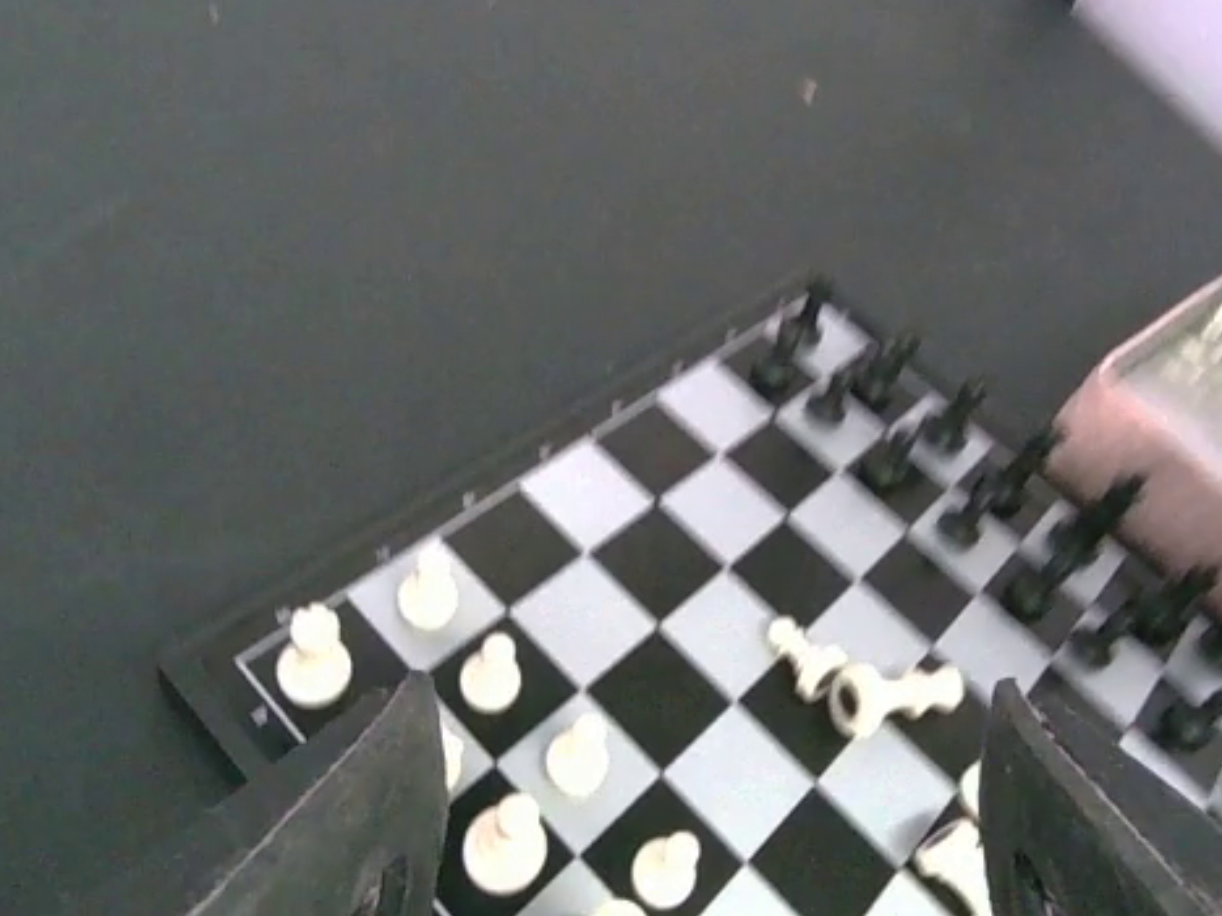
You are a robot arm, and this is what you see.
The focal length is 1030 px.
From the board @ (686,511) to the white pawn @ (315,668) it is 124 millimetres.
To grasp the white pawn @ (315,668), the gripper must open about 17 millimetres.
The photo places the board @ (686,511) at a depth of 335 millimetres.
